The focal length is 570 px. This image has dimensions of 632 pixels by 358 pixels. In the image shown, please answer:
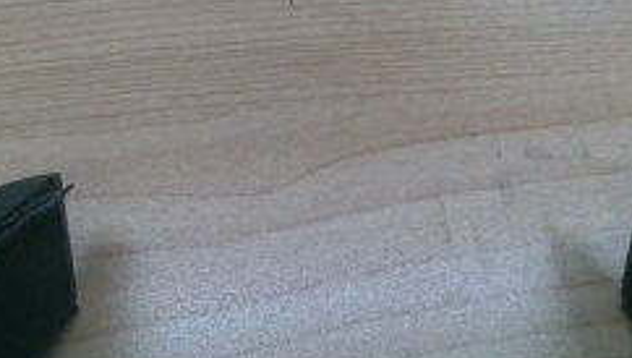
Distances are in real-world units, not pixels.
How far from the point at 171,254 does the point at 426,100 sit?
58 mm

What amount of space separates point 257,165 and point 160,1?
47mm

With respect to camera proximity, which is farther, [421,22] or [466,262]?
[421,22]

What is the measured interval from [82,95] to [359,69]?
57mm

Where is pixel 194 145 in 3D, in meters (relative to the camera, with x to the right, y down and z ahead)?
(-0.024, -0.007, 0.109)

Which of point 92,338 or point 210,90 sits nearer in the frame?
point 92,338

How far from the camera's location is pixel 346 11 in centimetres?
12.4

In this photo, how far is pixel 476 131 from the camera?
113 mm

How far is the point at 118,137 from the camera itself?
109 mm

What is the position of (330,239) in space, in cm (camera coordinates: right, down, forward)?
(0.2, 1.1, 10.3)

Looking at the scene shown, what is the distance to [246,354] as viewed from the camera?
0.094 meters

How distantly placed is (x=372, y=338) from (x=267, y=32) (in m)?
0.067

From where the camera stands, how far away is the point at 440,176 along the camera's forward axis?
108 millimetres

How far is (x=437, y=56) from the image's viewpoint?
0.120 m

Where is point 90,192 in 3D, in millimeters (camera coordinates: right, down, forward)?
(-43, 2, 105)

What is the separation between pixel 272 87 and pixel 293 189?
0.023 meters

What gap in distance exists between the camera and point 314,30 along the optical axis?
0.400ft

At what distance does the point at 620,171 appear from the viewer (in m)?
0.110

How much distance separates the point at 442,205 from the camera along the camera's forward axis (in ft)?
0.348

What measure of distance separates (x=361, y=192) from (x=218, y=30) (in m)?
0.048

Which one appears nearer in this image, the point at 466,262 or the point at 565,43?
the point at 466,262
